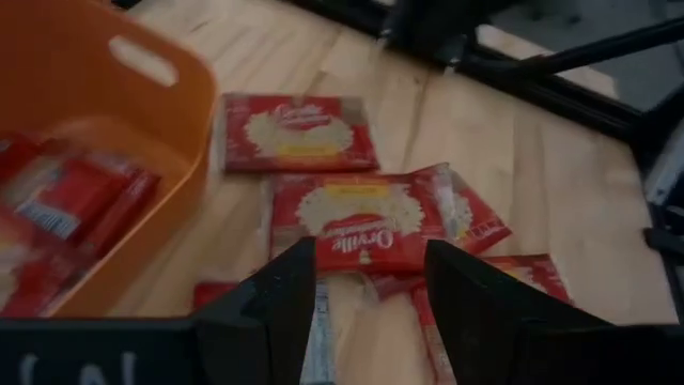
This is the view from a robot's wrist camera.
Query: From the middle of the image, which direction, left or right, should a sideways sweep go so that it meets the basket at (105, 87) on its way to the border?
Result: Left
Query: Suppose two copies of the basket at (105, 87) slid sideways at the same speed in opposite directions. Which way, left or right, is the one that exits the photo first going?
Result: Left
